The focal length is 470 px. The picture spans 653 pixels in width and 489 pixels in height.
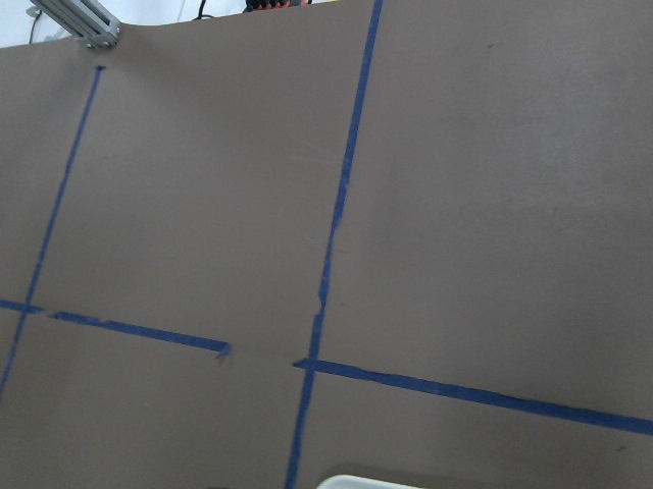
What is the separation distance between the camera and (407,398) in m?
0.39

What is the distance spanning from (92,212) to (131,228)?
0.07 meters

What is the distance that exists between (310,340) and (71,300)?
316mm

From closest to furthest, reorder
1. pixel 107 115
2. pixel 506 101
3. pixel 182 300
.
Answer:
pixel 506 101 → pixel 182 300 → pixel 107 115

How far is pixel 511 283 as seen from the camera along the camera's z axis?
1.261ft

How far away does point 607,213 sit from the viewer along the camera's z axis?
0.37 metres

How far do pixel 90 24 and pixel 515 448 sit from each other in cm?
69.4

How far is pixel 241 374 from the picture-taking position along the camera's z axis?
0.45 meters

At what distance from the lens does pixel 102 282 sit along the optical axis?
21.68 inches

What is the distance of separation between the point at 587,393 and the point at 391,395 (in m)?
0.15

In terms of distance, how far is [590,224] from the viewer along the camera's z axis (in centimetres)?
37.5

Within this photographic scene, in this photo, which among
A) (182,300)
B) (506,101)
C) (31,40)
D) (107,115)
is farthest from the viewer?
(31,40)

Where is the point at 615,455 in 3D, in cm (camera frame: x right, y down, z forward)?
(20.1, 14.9, 32.7)

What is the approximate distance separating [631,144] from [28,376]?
26.23 inches

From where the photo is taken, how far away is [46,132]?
66.9cm

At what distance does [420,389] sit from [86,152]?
52.2cm

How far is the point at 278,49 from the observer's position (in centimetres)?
55.0

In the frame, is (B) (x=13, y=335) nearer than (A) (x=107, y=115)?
Yes

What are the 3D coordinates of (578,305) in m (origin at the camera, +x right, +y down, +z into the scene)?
(0.192, 0.048, 0.362)

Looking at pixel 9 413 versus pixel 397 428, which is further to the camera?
pixel 9 413

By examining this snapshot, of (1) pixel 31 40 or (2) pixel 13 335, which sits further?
(1) pixel 31 40

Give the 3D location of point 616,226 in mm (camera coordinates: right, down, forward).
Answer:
(226, -13, 367)

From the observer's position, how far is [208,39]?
23.52 inches
